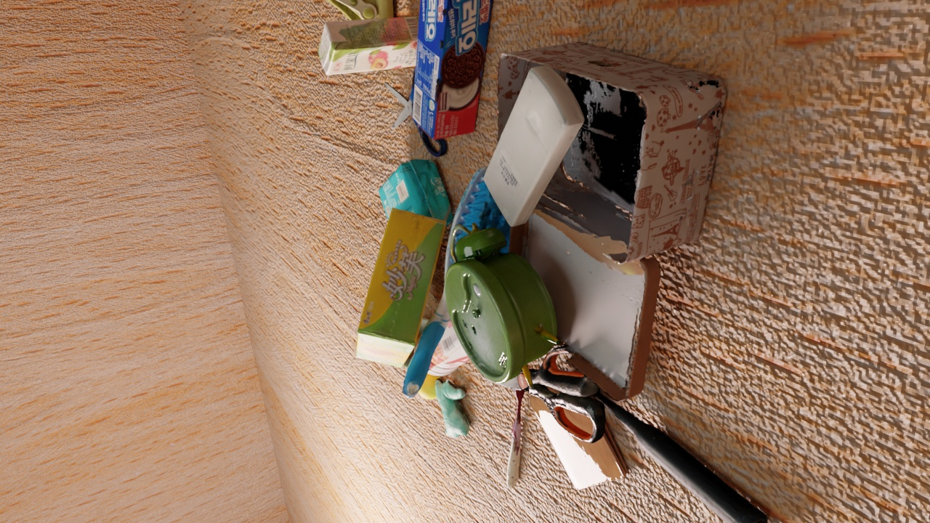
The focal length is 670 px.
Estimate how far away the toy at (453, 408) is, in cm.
97.6
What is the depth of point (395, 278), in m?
0.814
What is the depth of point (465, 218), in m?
0.722
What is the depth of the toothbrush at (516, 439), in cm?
83.7
